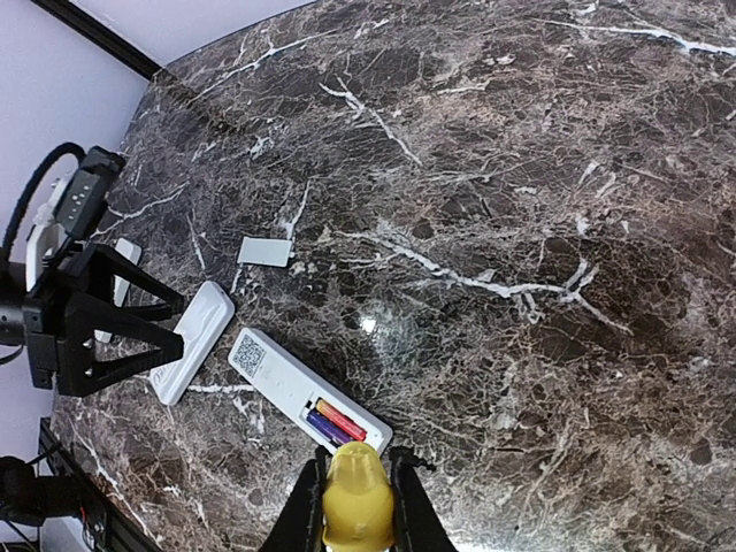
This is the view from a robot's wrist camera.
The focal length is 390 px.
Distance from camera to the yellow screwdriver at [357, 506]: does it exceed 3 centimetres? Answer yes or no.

yes

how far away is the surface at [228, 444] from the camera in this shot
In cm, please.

31.7

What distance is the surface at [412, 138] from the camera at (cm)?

31.1

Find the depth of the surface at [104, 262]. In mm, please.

241

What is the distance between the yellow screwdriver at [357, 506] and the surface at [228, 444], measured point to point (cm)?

29.1

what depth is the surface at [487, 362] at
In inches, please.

9.4

